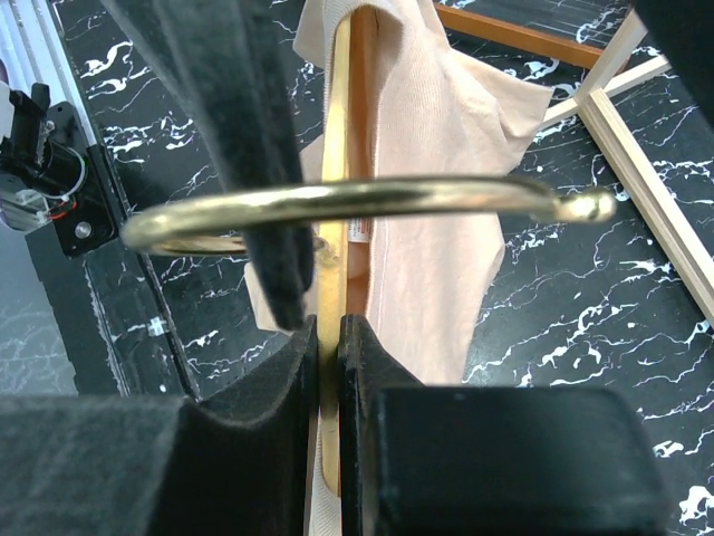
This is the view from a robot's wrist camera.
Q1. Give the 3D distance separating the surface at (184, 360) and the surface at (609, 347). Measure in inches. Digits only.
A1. 17.9

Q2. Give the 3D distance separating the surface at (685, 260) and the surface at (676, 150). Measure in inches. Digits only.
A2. 5.1

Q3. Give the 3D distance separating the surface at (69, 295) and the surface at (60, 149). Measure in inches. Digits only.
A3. 6.7

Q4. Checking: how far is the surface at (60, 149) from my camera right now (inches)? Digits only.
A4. 19.5

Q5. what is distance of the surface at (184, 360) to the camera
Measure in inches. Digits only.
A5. 19.3

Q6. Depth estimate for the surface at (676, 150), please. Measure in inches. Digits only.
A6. 18.5

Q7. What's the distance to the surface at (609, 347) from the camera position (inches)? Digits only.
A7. 17.5

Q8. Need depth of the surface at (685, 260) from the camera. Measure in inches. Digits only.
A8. 16.9

